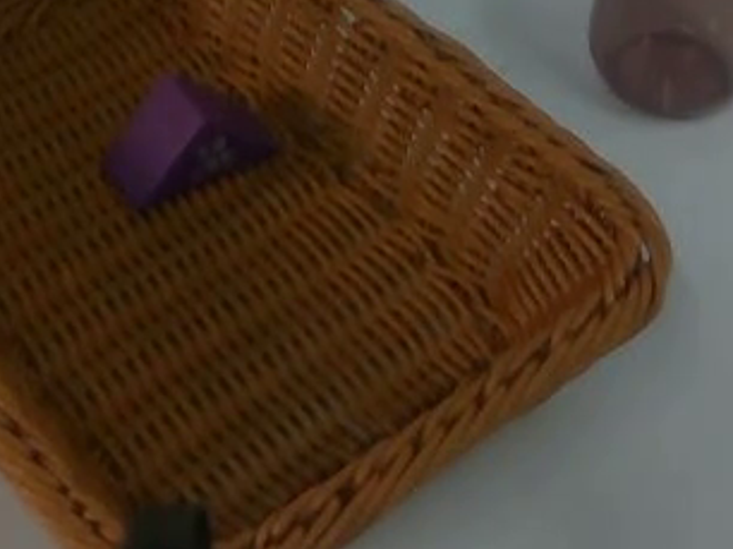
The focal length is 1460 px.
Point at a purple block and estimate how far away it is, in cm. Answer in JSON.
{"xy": [192, 135], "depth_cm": 51.0}
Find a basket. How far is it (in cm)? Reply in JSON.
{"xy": [276, 346], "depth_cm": 48.2}
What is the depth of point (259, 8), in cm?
55.6
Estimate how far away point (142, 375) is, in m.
0.48
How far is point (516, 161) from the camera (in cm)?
47.0
